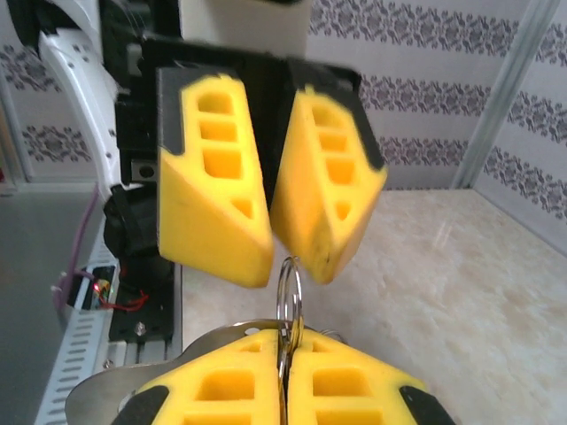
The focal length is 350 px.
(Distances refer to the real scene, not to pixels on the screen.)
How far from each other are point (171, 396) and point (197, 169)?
0.165ft

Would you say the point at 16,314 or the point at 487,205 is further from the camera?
the point at 487,205

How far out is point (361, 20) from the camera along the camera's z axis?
2.160 ft

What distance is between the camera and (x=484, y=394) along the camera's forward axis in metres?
0.393

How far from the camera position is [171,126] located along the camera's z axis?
3.68 inches

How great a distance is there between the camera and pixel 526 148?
77.4cm

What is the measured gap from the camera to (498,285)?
562mm

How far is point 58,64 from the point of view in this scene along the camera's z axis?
37.9 centimetres

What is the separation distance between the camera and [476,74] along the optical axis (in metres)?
0.778

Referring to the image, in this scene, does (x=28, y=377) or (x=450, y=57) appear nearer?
(x=28, y=377)

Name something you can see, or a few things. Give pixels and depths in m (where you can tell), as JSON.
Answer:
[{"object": "keyring", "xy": [289, 301]}, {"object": "counter", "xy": [424, 266], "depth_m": 0.584}]

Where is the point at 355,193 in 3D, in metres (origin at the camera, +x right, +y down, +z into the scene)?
(0.020, -0.006, 0.098)

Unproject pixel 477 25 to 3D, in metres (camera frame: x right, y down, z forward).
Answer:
(0.403, -0.396, 0.714)

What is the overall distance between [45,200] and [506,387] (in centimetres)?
74.8

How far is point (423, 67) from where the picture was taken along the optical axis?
0.741 m

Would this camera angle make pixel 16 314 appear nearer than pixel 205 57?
No

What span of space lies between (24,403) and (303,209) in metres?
0.381

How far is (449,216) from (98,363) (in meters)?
0.682
